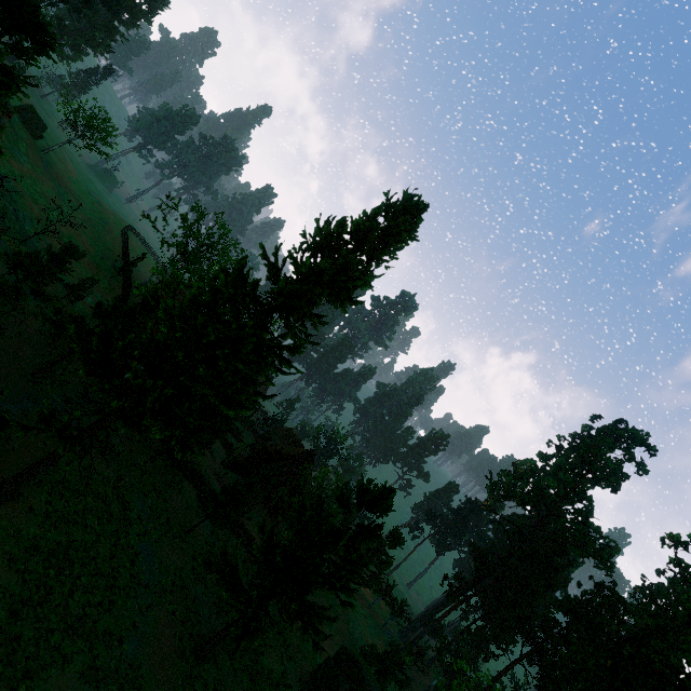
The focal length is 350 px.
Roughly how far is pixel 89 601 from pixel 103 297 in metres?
33.3

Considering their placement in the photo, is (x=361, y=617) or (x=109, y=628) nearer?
(x=109, y=628)

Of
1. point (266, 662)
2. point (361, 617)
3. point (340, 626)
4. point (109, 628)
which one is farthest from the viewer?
point (361, 617)

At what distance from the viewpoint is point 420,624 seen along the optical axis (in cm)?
5581

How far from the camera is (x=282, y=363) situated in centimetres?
1608

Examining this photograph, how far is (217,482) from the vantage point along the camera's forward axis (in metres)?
35.9

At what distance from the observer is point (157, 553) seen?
21.5 m

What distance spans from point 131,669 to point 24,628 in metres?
5.23

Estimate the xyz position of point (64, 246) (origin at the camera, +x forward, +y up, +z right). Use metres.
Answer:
(22.81, 6.52, -18.57)

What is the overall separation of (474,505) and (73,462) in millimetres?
74727

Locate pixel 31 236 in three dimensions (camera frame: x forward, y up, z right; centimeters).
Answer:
(3036, 953, -2756)

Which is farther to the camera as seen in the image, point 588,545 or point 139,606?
point 588,545

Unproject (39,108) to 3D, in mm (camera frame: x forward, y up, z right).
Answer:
(69375, 47587, -61462)

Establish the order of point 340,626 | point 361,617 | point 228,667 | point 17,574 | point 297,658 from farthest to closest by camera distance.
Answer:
1. point 361,617
2. point 340,626
3. point 297,658
4. point 228,667
5. point 17,574

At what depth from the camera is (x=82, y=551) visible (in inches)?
700

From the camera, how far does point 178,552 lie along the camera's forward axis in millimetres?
23156

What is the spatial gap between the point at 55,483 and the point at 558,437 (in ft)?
239

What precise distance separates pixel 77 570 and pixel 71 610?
1.74 metres

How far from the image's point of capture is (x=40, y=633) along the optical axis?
1412cm

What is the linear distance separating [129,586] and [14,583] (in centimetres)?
556

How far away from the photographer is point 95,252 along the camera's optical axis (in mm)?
44531

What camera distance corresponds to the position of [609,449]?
59.2m

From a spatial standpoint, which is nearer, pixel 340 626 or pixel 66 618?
pixel 66 618
